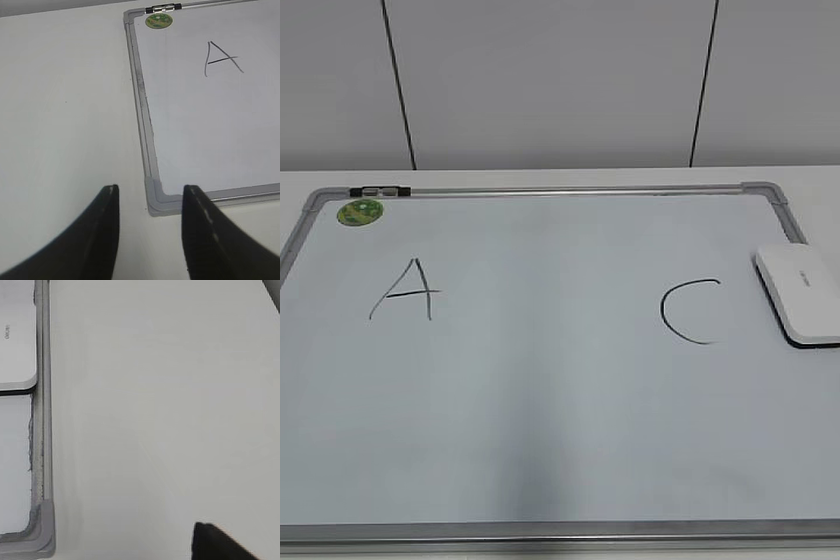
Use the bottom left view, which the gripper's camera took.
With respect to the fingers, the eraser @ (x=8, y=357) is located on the left.
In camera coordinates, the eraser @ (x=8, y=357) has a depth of 432 millimeters.
